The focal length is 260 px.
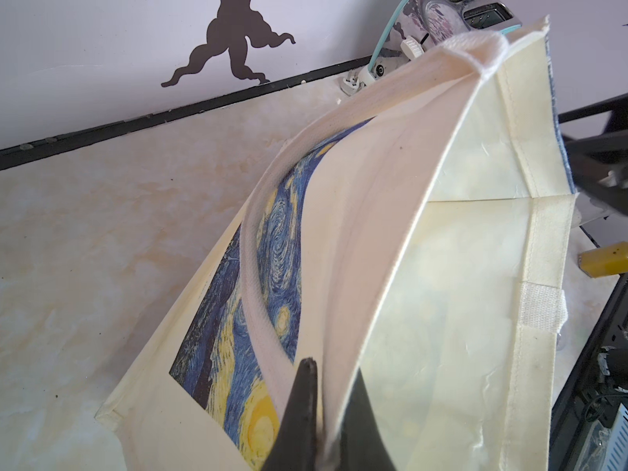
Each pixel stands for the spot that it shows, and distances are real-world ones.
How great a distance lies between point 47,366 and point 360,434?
0.375m

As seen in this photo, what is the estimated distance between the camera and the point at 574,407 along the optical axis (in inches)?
17.03

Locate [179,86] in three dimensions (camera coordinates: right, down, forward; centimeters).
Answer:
(-21.7, -22.7, 42.4)

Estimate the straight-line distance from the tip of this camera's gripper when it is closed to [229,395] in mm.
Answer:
90

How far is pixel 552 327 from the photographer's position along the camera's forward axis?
0.215 meters

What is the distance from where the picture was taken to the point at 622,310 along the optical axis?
53.4 centimetres

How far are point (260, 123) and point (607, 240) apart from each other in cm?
83.5

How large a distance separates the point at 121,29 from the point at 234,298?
37.3cm

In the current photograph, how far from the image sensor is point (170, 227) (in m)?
0.365

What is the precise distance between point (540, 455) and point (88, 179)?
55.2cm

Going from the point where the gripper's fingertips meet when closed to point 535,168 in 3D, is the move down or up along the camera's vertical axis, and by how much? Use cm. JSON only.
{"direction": "up", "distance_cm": 9.6}

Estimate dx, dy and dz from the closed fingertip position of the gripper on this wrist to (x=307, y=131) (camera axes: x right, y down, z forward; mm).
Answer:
(-7, -104, 56)

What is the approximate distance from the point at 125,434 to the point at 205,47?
0.481 m

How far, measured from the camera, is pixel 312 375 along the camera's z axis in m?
0.084

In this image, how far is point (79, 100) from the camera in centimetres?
35.9

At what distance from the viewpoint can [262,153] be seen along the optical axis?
1.453 ft

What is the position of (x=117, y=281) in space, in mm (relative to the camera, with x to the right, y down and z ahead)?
(-238, 52, 329)

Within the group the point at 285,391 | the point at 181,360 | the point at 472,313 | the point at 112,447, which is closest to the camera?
the point at 285,391

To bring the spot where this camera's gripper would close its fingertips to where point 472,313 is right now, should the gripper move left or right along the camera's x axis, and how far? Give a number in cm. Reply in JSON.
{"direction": "right", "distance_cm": 14.1}

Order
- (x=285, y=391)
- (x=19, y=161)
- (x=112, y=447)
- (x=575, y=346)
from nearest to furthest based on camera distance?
(x=285, y=391)
(x=112, y=447)
(x=19, y=161)
(x=575, y=346)

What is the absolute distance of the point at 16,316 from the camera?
29.3 centimetres

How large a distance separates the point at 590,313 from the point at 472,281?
51.4 centimetres

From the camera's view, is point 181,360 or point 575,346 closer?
point 181,360

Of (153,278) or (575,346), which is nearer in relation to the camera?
(153,278)

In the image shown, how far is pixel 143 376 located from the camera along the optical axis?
28.3 centimetres

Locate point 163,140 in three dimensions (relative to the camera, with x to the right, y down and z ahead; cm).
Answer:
(-22.9, -13.7, 40.4)

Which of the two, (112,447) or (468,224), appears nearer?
(468,224)
